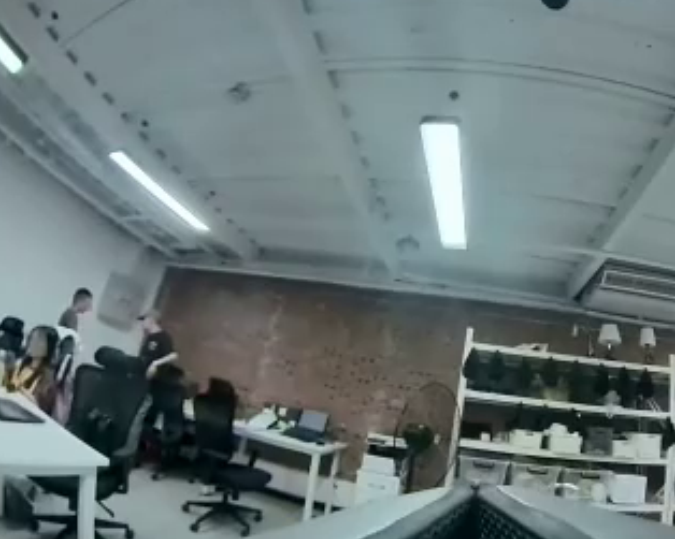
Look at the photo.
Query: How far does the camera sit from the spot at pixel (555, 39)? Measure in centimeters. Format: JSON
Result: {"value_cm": 118.2}
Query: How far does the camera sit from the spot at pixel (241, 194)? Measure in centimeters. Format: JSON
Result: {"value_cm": 354.3}
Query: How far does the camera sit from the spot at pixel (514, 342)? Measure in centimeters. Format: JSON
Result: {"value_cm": 298.1}
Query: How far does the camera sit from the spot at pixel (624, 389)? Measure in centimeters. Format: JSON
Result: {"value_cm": 190.4}
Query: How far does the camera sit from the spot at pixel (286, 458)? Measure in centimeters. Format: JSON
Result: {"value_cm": 331.7}
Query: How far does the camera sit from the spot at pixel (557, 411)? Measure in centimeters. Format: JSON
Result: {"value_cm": 215.2}
